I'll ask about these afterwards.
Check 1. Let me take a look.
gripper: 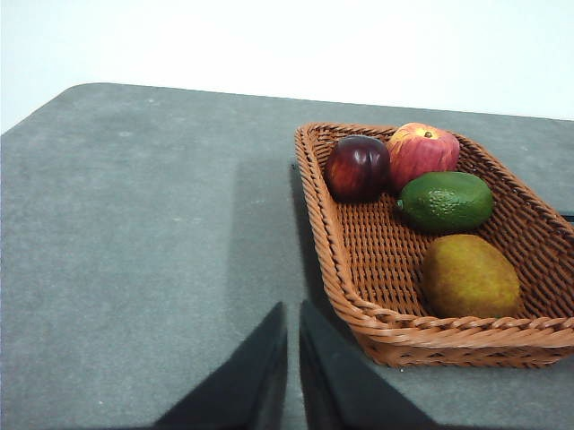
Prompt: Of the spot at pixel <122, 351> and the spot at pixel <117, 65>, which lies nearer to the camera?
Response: The spot at pixel <122, 351>

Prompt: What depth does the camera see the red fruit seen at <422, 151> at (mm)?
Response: Approximately 377 mm

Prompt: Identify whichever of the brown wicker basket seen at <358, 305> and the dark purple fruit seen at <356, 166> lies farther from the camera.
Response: The dark purple fruit

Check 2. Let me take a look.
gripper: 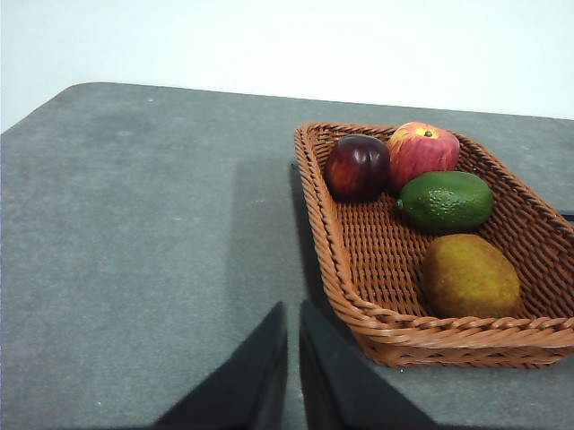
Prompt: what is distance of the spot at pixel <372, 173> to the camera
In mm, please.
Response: Approximately 376 mm

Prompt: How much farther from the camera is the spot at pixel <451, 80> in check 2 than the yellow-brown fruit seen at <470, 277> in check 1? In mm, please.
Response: 468 mm

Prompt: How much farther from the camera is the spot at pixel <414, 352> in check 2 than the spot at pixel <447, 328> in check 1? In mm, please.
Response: 31 mm

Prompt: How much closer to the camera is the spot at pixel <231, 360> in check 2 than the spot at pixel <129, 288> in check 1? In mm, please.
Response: 198 mm

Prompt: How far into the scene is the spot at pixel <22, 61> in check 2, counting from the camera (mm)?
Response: Approximately 638 mm

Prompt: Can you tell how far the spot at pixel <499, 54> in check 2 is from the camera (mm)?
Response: Approximately 698 mm

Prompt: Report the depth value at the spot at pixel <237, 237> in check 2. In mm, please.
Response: Approximately 348 mm

